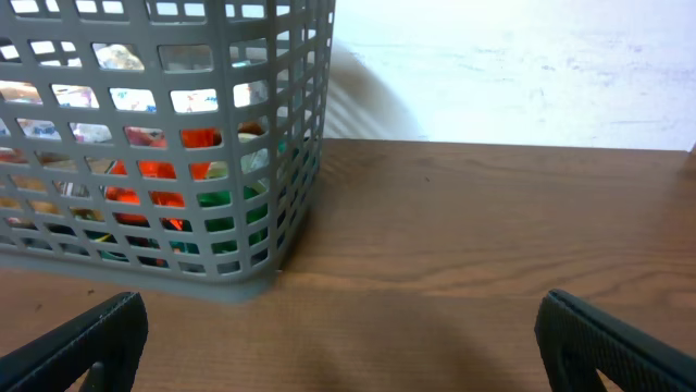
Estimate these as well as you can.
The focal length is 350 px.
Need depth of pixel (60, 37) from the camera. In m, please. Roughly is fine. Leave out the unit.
0.17
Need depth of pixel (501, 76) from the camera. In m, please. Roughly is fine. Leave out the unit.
0.56
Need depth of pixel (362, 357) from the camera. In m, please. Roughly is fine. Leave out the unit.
0.27
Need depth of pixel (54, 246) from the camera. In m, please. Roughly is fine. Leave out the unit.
0.30
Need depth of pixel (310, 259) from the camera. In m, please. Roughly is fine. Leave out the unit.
0.36
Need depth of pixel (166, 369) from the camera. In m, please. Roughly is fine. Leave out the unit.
0.26
